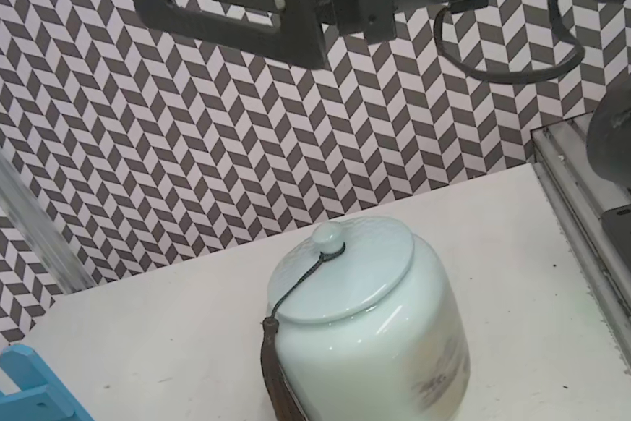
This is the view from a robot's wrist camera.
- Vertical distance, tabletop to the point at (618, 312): 0.0cm
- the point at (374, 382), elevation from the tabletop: 7.2cm
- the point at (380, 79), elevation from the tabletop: 11.6cm
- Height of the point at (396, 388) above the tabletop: 6.4cm
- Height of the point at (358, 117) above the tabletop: 8.1cm
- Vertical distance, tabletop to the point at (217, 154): 9.3cm
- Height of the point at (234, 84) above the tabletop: 17.1cm
